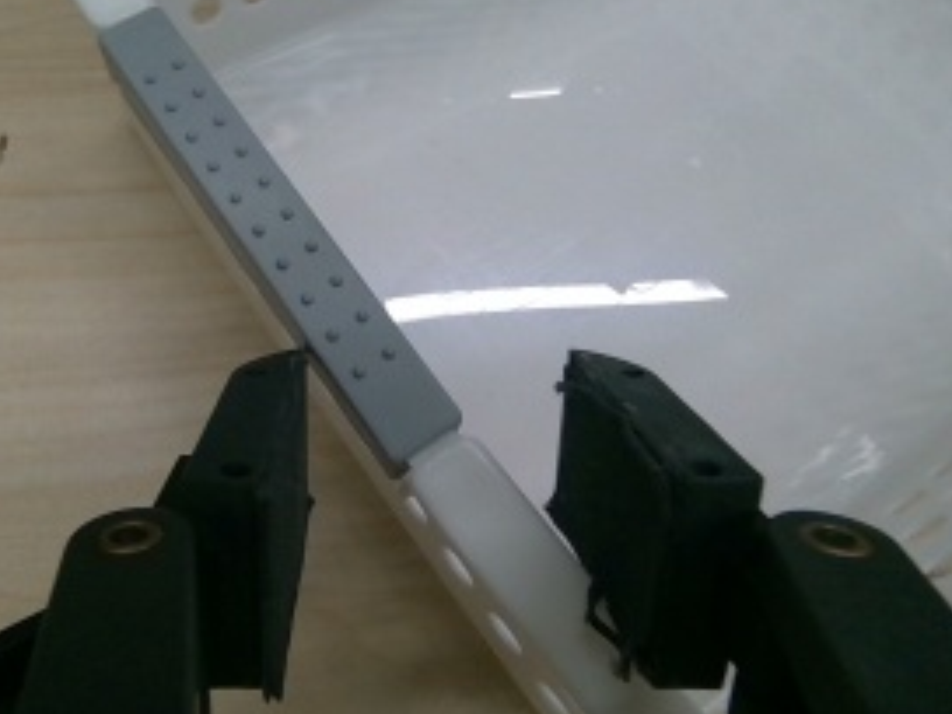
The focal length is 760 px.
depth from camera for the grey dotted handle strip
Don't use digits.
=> Eleven centimetres
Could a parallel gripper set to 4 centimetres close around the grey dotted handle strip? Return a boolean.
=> True
